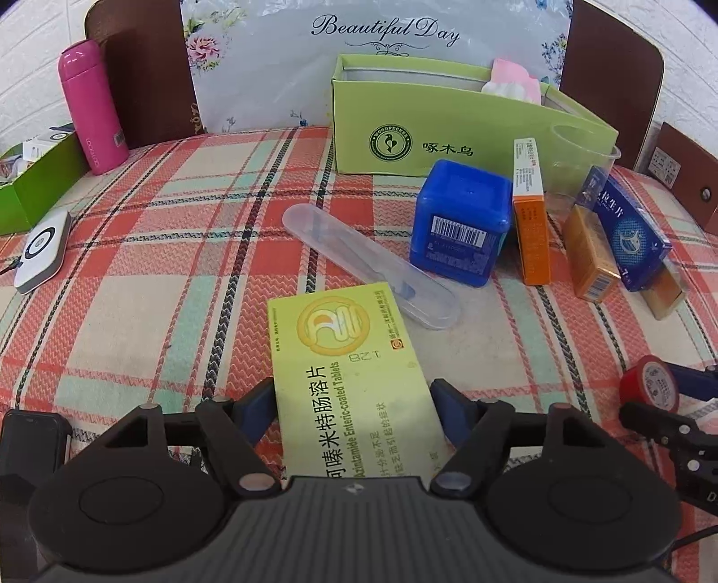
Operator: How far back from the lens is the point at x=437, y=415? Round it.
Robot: Looks like 0.13 meters.
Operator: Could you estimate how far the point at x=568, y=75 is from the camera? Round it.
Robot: It's about 0.30 meters away.
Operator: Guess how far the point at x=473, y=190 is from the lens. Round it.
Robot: The depth is 0.18 meters.
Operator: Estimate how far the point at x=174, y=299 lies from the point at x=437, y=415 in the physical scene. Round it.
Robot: Roughly 0.17 meters.
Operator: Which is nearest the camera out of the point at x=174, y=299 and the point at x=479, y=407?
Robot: The nearer one is the point at x=479, y=407.
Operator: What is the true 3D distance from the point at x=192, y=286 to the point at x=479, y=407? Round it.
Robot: About 0.18 meters, straight-line.
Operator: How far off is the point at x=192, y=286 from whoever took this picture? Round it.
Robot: About 0.20 meters from the camera.
